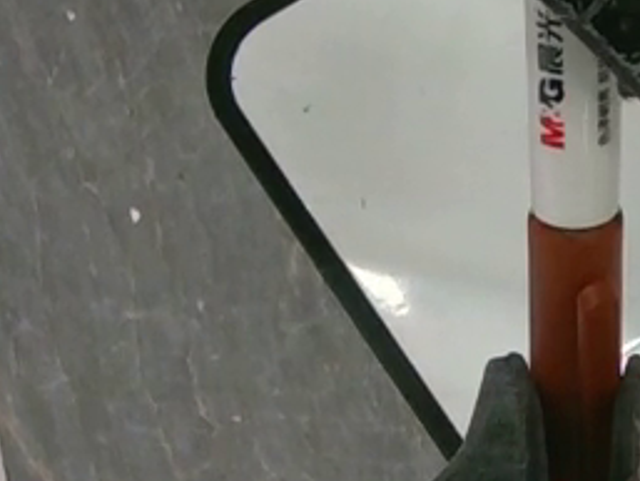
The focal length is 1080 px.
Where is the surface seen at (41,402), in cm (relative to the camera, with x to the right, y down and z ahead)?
(-15.1, 9.2, 66.9)

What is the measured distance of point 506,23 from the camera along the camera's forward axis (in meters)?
0.26

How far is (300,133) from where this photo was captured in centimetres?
25.8

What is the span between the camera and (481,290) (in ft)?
0.81

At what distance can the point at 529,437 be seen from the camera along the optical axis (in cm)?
10.7

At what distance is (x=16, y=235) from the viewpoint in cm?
63.5

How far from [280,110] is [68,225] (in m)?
0.36

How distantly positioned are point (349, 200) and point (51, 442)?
0.46m

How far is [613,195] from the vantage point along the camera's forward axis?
11.5cm

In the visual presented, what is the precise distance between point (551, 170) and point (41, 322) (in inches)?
22.06

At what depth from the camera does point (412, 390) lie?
246 millimetres

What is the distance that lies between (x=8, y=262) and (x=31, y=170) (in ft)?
0.21

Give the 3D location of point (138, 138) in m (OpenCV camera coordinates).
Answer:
(-0.081, -0.048, 0.546)

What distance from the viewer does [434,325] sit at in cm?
24.7

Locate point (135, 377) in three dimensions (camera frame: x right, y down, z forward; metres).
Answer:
(-0.091, 0.072, 0.603)

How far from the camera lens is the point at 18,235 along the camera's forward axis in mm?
633
